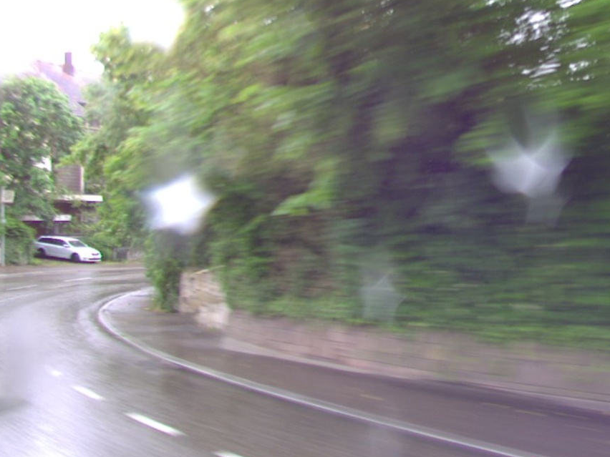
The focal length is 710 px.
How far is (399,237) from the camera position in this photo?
8.48 metres

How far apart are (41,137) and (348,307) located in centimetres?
3943

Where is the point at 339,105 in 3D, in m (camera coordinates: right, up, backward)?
(0.37, 1.23, -7.47)

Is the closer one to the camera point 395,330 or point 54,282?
point 395,330

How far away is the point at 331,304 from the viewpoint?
9.94m

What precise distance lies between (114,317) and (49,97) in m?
27.4

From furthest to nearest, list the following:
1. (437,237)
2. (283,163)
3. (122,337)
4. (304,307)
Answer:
1. (122,337)
2. (304,307)
3. (283,163)
4. (437,237)

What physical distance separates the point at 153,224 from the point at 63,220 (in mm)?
38758

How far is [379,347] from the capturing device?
9111mm

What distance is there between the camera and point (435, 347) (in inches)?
320

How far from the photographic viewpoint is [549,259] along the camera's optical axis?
6677mm

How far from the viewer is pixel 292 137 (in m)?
9.76

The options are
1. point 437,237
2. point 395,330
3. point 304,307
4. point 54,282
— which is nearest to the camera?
point 437,237

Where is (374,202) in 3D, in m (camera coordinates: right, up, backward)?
(1.01, 0.36, -10.15)

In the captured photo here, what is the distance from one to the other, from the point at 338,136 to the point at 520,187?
8.86ft

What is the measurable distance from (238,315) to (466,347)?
6.02 m

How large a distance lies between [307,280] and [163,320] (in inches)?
309

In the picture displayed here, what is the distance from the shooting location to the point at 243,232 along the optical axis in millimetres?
11723

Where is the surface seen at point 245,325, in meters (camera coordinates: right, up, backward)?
(-0.96, -1.63, -12.71)

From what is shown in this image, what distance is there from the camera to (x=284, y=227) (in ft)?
36.1

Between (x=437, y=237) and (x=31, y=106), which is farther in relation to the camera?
(x=31, y=106)

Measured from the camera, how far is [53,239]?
51.9 m
